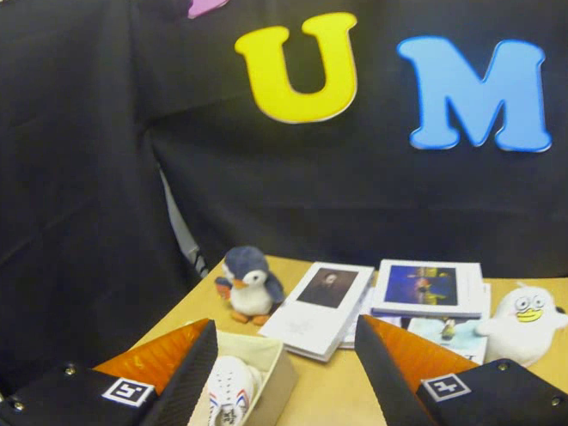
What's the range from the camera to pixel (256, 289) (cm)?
Around 61.3 centimetres.
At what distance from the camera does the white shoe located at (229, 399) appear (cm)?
About 31.8 centimetres from the camera.
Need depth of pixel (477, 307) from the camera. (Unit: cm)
42.0 centimetres.
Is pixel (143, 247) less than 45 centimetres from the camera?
no
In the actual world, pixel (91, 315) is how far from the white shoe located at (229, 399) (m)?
About 0.833 metres, straight-line.
